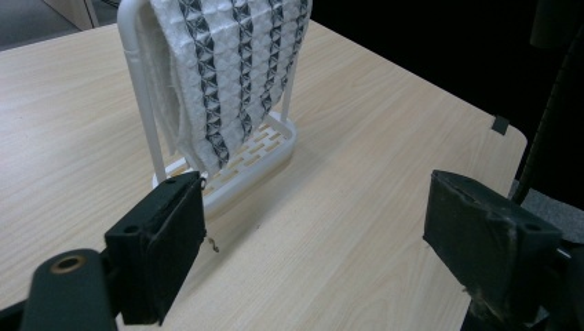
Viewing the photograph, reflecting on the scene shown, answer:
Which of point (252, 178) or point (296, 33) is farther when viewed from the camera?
point (252, 178)

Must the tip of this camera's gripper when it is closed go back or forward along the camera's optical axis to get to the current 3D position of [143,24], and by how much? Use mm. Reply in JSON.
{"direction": "forward", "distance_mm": 33}

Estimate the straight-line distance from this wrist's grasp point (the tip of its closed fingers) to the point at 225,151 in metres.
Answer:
0.114

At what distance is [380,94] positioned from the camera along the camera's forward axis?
18.11 inches

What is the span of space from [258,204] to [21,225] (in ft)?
0.648

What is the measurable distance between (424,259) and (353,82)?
0.943 ft

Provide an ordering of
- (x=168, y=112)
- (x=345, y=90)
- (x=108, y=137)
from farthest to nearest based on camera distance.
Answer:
(x=345, y=90), (x=108, y=137), (x=168, y=112)

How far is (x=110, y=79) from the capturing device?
0.381 metres

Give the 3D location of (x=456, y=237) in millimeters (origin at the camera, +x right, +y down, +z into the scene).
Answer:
(44, 19, 80)

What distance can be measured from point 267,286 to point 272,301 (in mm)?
12

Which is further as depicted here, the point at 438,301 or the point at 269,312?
the point at 438,301

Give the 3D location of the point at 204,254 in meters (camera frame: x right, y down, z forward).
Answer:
(-0.075, 0.076, 0.256)

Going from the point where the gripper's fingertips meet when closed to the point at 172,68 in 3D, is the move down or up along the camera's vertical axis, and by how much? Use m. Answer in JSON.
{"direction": "up", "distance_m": 0.058}

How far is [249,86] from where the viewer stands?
0.210 m

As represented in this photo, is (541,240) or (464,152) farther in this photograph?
(464,152)

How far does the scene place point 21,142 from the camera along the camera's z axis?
0.297 meters

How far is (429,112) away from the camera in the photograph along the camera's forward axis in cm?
45.1

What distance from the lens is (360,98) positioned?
444 millimetres

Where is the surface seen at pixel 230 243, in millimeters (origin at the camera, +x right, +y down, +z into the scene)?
(-55, 69, 266)

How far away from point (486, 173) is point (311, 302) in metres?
0.293

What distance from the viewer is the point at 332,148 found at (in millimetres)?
366

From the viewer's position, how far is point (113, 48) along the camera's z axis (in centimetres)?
42.4

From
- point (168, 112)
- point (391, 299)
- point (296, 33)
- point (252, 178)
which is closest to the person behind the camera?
point (168, 112)

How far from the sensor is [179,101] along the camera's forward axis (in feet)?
0.549

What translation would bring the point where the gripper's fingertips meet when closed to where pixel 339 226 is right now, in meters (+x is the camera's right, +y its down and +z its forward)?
(0.037, 0.053, 0.183)

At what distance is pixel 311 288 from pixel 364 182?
0.137 metres

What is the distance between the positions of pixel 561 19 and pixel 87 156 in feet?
1.388
